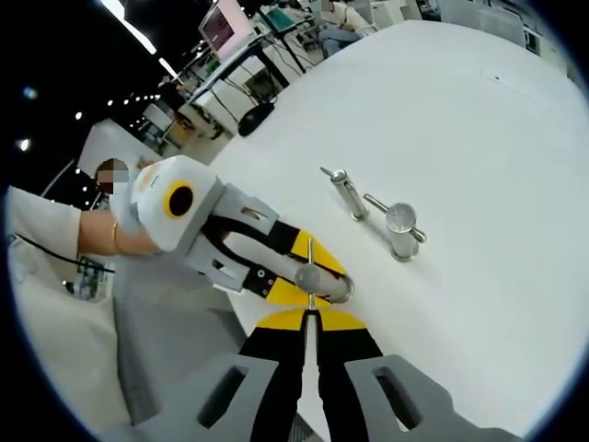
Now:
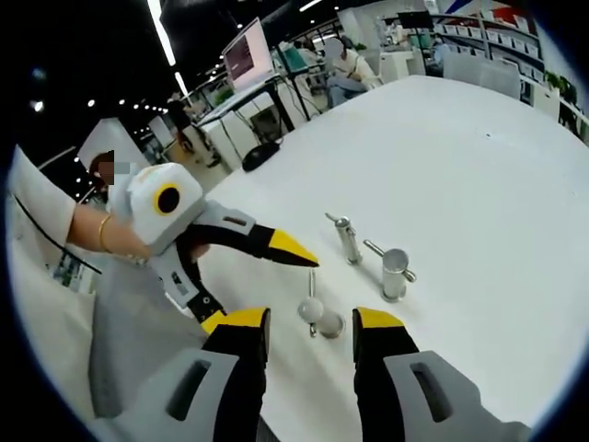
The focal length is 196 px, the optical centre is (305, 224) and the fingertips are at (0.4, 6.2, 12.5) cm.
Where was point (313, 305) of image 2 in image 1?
[310, 273]
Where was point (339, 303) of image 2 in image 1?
[346, 264]
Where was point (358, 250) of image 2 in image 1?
[363, 205]
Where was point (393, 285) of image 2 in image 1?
[401, 246]
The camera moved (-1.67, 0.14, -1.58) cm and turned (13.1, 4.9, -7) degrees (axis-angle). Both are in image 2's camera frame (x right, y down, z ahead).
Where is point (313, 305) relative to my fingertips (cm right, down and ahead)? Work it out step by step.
Same point in image 1: (310, 273)
Lens distortion: small
Without the rotation = (310, 273) rotated by (-13.1, -4.9, 7) degrees = (283, 324)
Parallax in x = 283 - 313 = -30 px
Pixels from centre = 283 - 305 = -22 px
Depth = (focal length * move right - pixels from centre * move ahead) / parallax = (196 * (-1.67) - (-22) * (-1.58)) / (-30) = (-327.32 - 34.76) / (-30) = -362.08 / (-30) = 12.1 cm
Right of the camera ~ 0.6 cm
Down from the camera ~ 5.4 cm
Offset = (right, down, depth) - fingertips = (0.6, 5.4, 12.1) - (0.4, 6.2, 12.5) = (0.2, -0.8, -0.4) cm
If I closed now, would that point be between the fingertips? yes
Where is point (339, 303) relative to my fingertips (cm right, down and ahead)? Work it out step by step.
Same point in image 1: (346, 264)
Lens distortion: small
Without the rotation = (346, 264) rotated by (-13.1, -4.9, 7) degrees = (323, 317)
Parallax in x = 323 - 339 = -16 px
Pixels from centre = 323 - 305 = 18 px
Depth = (focal length * move right - pixels from centre * move ahead) / parallax = (196 * (-1.67) - 18 * (-1.58)) / (-16) = (-327.32 - (-28.44)) / (-16) = -298.88 / (-16) = 18.7 cm
Right of the camera ~ 3.5 cm
Down from the camera ~ 8.1 cm
Offset = (right, down, depth) - fingertips = (3.5, 8.1, 18.7) - (0.4, 6.2, 12.5) = (3.1, 1.9, 6.2) cm
If I closed now, would that point be between the fingertips? no
